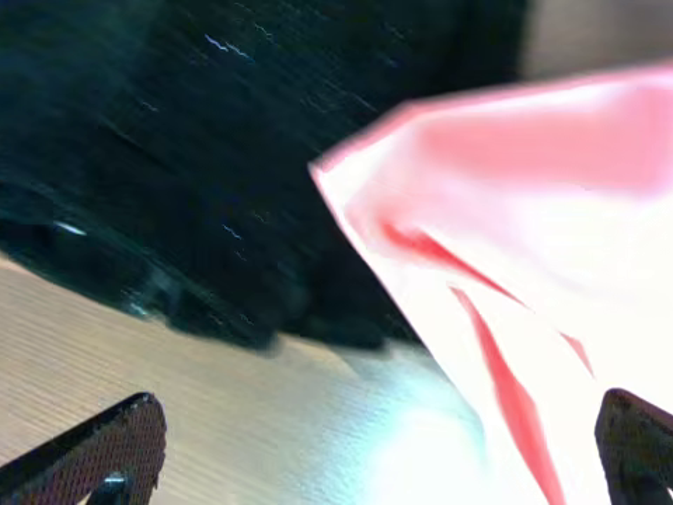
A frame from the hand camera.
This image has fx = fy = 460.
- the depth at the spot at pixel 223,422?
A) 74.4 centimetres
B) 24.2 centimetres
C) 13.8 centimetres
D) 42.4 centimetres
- B)
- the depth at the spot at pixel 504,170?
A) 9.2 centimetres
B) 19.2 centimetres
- B)
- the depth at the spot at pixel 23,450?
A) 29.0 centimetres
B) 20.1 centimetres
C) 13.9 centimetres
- A)
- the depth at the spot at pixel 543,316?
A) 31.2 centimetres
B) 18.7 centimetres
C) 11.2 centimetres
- B)
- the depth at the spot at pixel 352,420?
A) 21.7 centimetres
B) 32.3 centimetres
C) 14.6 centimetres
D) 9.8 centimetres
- A)
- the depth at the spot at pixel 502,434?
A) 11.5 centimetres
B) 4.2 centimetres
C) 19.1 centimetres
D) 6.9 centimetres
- C)
